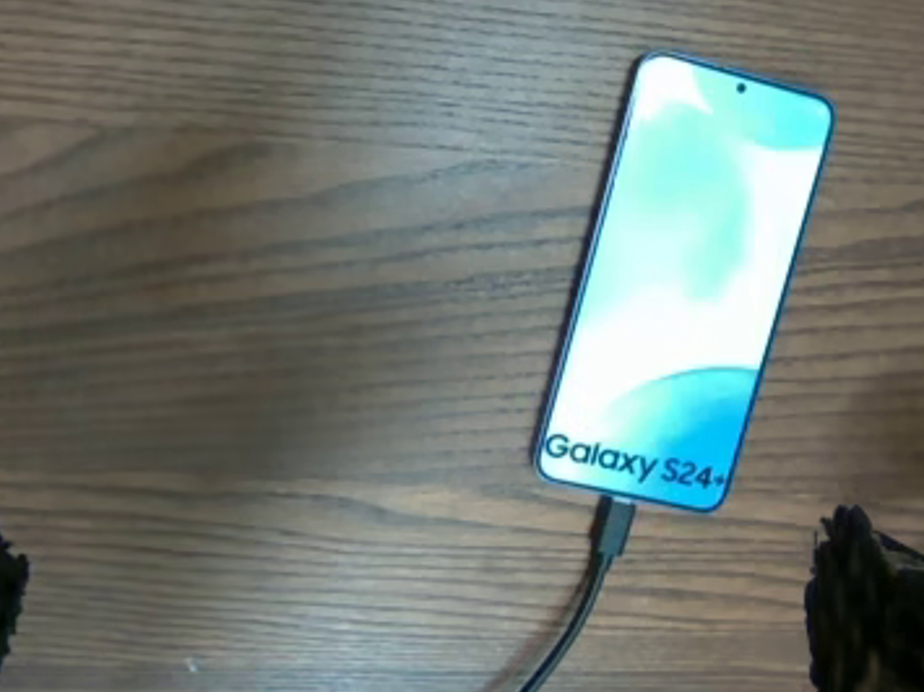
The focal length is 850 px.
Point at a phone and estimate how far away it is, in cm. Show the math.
Location: (724, 133)
Edges: (628, 498), (740, 73)
Span in the image = √((740 − 628)² + (498 − 73)²) = 440 px
Physical span ≈ 15.9 cm
Distance from the camera = focal length × physical span / span in the image = 850 × 15.9 / 440 = 30.7 cm
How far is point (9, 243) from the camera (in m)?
0.286
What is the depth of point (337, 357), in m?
0.303
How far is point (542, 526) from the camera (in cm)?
31.8
